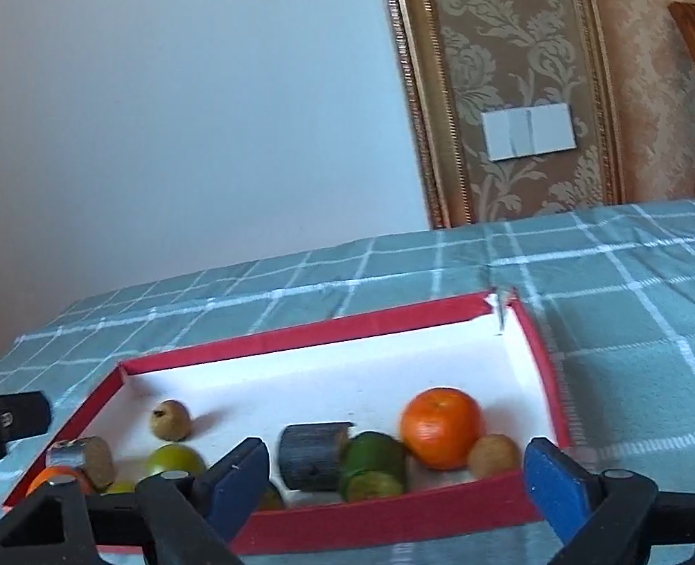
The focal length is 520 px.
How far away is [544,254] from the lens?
524 millimetres

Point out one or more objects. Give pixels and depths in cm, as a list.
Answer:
- red-rimmed tray (402, 528): 20.5 cm

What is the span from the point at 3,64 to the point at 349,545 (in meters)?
1.151

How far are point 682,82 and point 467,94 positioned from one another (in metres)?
0.549

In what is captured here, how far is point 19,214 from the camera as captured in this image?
94.7 centimetres

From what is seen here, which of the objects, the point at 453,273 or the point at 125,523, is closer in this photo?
the point at 125,523

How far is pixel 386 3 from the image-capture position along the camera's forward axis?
2.655ft

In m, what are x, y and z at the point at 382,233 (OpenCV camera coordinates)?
(0.065, -0.092, 0.963)

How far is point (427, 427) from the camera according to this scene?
0.800 feet

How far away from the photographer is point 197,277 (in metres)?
0.781

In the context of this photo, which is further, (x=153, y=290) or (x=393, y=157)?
(x=393, y=157)

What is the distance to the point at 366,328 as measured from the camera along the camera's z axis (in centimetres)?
38.4

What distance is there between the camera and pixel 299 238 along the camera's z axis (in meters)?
0.979

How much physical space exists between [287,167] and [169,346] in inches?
19.83

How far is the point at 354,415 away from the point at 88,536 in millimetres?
265

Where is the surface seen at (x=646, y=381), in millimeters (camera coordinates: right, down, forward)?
(181, 58, 275)

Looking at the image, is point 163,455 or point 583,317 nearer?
point 163,455

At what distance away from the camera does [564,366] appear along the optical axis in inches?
12.54
